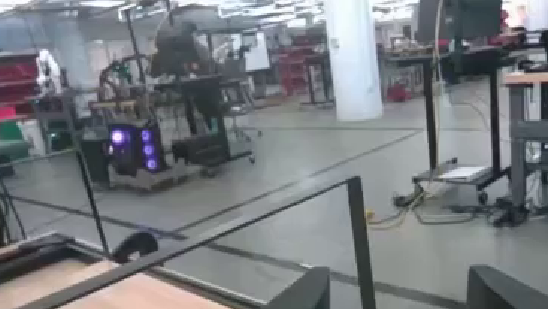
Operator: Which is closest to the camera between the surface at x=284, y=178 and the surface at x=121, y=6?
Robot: the surface at x=284, y=178
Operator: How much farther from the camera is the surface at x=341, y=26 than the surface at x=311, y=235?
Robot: 1.67 m
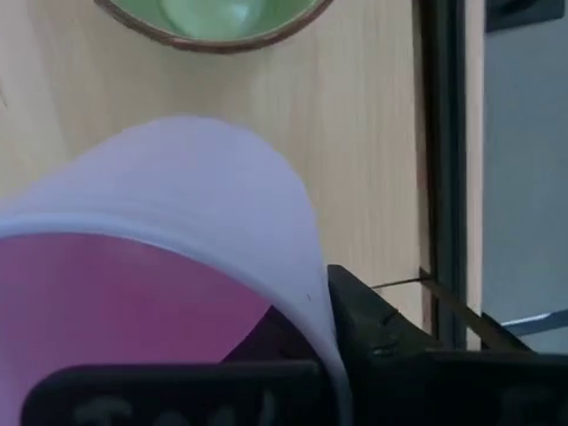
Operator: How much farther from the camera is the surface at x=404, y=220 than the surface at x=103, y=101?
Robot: 0.05 m
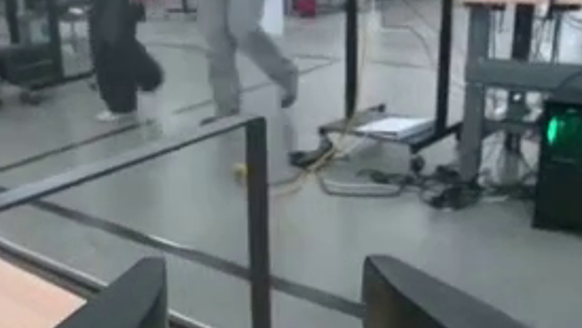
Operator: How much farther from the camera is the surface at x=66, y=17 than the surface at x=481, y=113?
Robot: 1.65 m
